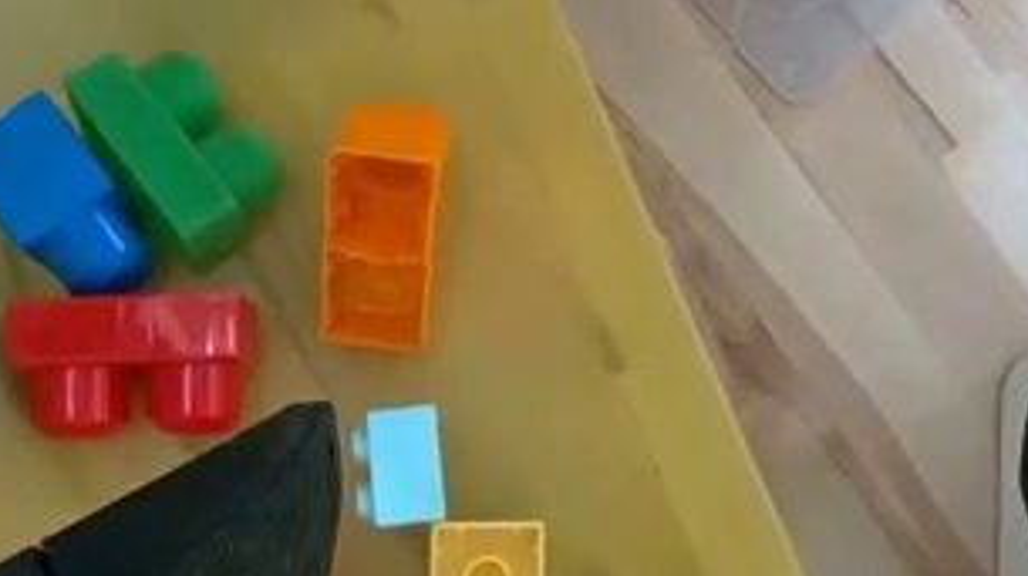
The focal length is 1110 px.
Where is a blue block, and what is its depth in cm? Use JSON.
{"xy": [42, 190], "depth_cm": 31.0}
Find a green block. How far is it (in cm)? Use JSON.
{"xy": [176, 149], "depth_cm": 32.2}
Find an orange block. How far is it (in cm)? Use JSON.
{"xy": [382, 220], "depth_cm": 32.5}
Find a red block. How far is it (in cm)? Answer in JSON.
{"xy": [133, 358], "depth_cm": 30.4}
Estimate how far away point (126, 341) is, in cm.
30.4
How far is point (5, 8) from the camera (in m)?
0.359
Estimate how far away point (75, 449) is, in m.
0.323
